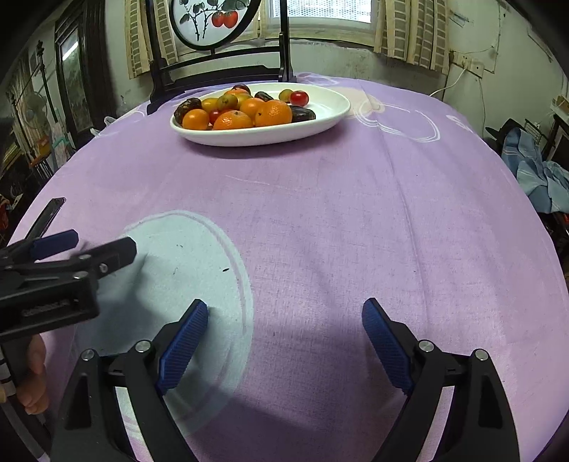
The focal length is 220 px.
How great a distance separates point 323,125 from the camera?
20.7 centimetres

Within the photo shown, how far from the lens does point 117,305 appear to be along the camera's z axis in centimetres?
11.9

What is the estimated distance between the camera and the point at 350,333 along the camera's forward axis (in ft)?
0.359

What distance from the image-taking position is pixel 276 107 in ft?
0.661

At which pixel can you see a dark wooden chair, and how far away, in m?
(220, 71), 0.384 m

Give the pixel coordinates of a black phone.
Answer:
[48,215]

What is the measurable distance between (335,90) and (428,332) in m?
0.446

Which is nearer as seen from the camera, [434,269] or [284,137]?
[434,269]

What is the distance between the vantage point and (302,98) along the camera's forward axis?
0.285 meters

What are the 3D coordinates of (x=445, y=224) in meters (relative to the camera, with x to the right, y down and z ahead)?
(0.137, -0.016, 0.152)

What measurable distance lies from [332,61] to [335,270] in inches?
42.33

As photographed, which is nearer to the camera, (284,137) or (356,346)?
(356,346)

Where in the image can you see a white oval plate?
[249, 140]

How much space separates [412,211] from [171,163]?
10.20 inches

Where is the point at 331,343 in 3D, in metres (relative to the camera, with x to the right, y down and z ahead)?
(0.025, 0.054, 0.107)

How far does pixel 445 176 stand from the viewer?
0.190 m

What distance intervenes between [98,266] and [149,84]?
59.39 inches

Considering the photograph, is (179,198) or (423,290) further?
(179,198)

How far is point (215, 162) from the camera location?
0.708 feet

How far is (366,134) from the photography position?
0.808ft
